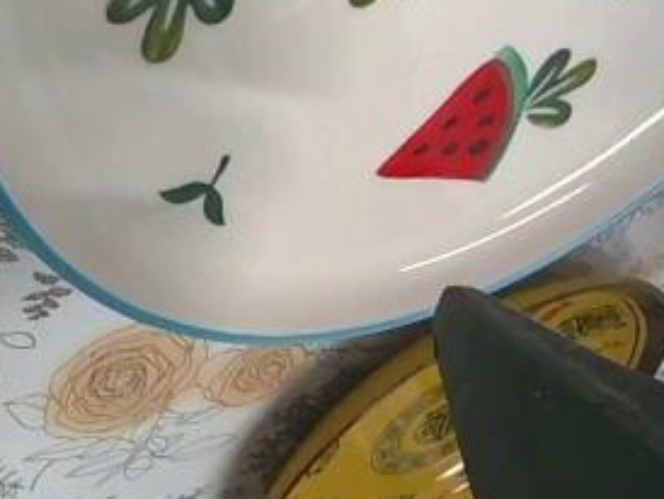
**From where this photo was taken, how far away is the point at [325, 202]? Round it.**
19 centimetres

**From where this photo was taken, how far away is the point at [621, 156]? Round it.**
23 centimetres

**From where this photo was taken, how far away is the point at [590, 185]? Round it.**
23 centimetres

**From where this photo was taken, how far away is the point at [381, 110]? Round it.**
19 centimetres

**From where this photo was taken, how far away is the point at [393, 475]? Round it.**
33 centimetres

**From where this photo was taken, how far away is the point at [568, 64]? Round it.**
21 centimetres

